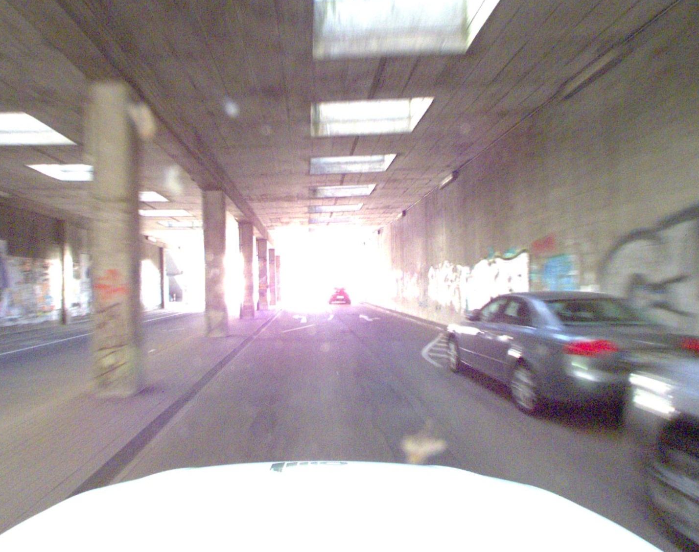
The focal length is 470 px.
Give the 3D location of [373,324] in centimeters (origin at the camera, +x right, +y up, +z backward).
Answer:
(83, -182, -1824)

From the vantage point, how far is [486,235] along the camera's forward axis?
1296 centimetres

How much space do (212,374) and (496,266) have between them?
778 cm

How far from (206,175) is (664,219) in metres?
9.11

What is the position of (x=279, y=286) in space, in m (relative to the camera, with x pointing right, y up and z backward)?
(-6.37, -0.95, -41.33)

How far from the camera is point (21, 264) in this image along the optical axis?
656 inches

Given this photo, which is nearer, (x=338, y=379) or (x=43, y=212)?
(x=338, y=379)

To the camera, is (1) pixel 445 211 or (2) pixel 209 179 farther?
(1) pixel 445 211

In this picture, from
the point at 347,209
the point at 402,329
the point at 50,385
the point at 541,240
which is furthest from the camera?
the point at 347,209

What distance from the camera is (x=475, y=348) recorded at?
23.4ft

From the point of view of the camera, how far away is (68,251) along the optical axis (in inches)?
779

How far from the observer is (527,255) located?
422 inches

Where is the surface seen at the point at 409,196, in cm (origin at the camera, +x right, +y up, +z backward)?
(234, 318, -1975)

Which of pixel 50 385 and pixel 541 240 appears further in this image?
pixel 541 240

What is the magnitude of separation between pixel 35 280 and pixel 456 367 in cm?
1697

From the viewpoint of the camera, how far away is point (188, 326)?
17.9 m

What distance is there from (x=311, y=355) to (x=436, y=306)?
8978 millimetres

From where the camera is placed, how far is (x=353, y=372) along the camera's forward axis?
813cm

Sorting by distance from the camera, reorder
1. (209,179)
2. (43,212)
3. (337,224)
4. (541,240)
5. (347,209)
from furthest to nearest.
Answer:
(337,224) → (347,209) → (43,212) → (209,179) → (541,240)

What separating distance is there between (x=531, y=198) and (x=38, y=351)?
12594 millimetres

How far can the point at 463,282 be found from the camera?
49.3ft

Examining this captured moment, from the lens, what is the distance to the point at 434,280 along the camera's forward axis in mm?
18344

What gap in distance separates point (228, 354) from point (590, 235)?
7080 mm
